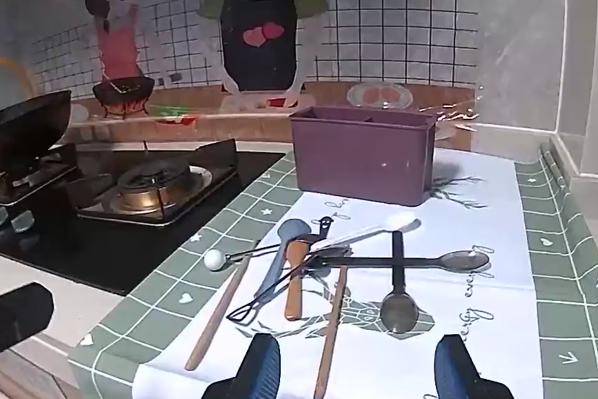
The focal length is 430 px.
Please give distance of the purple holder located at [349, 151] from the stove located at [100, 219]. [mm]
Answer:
Looks like 372mm.
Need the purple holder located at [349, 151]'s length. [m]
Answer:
I'd put the purple holder located at [349, 151] at 0.187m.
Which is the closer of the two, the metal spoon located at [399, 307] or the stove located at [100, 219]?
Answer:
The metal spoon is nearer the lens.
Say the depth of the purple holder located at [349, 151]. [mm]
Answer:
541mm or so.
